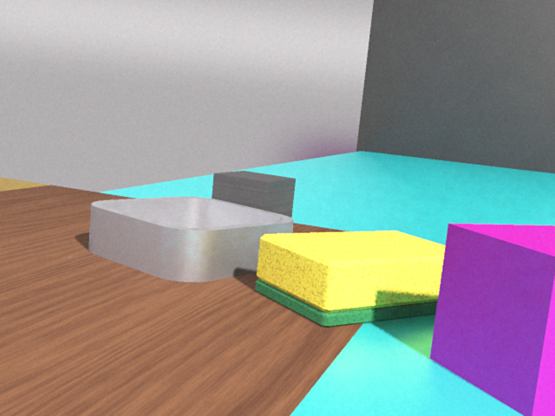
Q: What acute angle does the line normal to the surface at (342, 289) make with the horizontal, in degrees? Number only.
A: 0
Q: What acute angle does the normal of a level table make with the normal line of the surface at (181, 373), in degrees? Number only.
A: 0
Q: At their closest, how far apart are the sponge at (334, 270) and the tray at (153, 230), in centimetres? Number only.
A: 2.3
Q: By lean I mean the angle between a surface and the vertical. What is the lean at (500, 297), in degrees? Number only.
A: 0
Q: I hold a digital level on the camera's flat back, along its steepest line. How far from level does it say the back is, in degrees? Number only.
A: 81
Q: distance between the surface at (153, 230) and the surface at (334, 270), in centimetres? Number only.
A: 10.2
